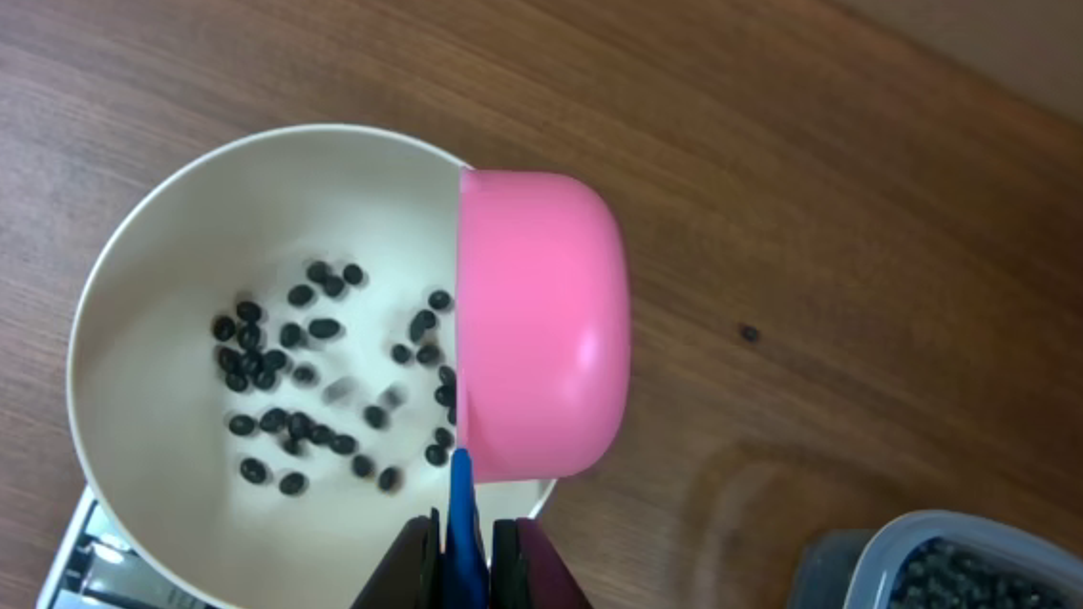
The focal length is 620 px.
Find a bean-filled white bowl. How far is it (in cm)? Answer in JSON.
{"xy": [331, 191], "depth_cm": 24.3}
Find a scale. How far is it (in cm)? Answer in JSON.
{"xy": [113, 608], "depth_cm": 26.0}
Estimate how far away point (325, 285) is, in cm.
26.8
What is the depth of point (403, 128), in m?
0.329
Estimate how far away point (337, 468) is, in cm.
26.1
